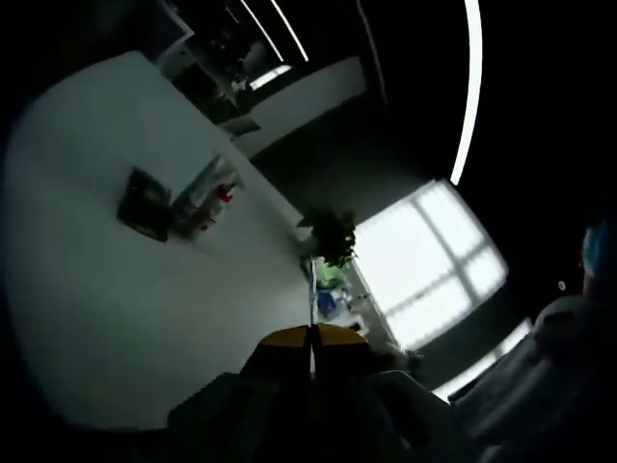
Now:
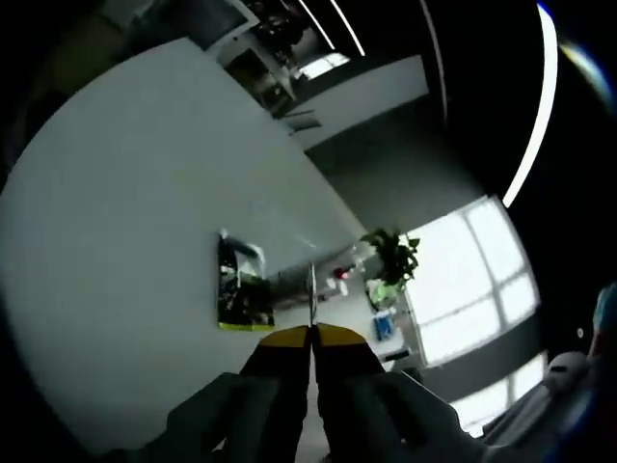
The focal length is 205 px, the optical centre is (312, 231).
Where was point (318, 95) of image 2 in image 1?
[260, 103]
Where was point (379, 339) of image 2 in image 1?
[322, 312]
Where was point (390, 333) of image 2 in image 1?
[334, 307]
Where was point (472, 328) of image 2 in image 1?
[441, 308]
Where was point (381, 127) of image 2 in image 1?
[325, 130]
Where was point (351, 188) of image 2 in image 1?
[298, 190]
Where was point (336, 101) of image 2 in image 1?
[278, 107]
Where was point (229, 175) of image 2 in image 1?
[153, 140]
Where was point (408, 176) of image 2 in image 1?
[353, 171]
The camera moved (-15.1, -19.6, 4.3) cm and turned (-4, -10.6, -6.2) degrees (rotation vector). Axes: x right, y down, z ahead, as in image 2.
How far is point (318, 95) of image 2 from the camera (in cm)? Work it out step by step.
Match in image 1: (260, 103)
Lens distortion: too large to triangulate
Estimated depth ≈ 217.4 cm
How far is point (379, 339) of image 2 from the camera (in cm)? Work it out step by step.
Match in image 1: (322, 312)
Lens distortion: too large to triangulate
Estimated depth ≈ 89.9 cm
